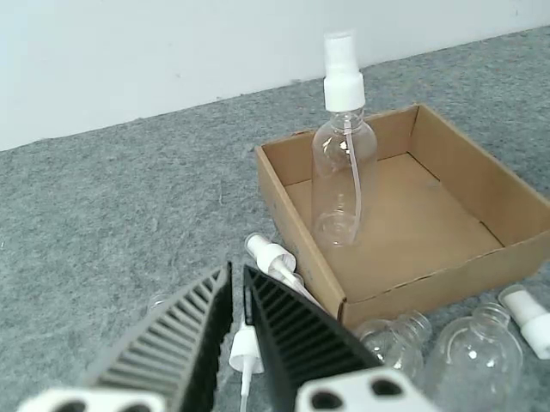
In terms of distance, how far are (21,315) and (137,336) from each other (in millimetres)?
315

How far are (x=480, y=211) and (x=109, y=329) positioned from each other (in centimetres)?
33.7

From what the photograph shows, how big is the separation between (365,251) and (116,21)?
1.332ft

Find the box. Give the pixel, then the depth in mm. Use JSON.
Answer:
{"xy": [447, 275], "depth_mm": 255}

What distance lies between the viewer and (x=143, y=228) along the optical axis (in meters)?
0.399

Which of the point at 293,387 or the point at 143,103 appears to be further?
the point at 143,103

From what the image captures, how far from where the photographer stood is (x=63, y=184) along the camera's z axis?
45.7 cm

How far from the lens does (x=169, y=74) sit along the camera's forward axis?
54.7 centimetres

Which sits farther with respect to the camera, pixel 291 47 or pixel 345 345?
pixel 291 47

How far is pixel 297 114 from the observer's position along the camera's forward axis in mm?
523

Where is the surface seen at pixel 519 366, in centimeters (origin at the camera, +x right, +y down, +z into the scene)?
(15.3, 9.8, 24.1)

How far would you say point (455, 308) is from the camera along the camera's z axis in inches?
11.17

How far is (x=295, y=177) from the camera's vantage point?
0.403m

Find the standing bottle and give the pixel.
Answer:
[344, 172]

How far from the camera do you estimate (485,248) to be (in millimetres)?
332

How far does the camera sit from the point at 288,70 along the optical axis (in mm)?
593

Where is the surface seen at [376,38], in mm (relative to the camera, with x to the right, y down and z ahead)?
(156, -261, 593)

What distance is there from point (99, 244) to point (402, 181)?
31.5 centimetres

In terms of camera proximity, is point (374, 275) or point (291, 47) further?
point (291, 47)
